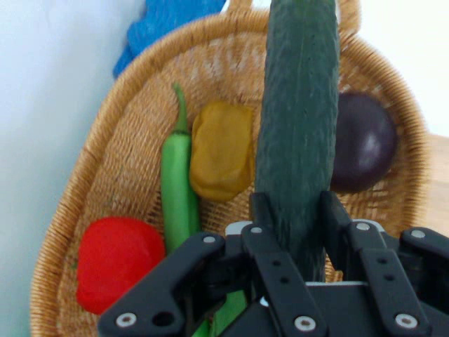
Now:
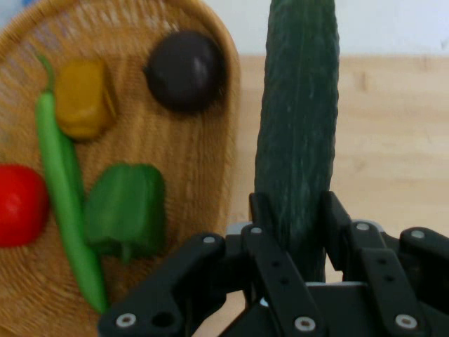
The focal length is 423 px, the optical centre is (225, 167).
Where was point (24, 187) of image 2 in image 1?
[148, 252]
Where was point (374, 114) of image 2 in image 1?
out of view
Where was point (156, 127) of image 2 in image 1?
hidden
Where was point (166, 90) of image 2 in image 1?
hidden
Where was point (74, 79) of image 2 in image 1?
[218, 129]
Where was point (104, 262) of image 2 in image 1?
out of view
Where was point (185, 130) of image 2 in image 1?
hidden
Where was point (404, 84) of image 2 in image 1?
out of view
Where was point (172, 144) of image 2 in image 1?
hidden
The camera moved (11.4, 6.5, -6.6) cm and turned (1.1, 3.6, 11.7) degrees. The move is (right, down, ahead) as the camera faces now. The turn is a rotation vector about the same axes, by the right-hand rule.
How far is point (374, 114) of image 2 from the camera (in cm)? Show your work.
Same point in image 1: out of view, so can't triangulate
Depth ~ 44.0 cm
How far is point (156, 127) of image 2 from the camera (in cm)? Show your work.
Same point in image 1: hidden, so can't triangulate
Depth ~ 45.0 cm
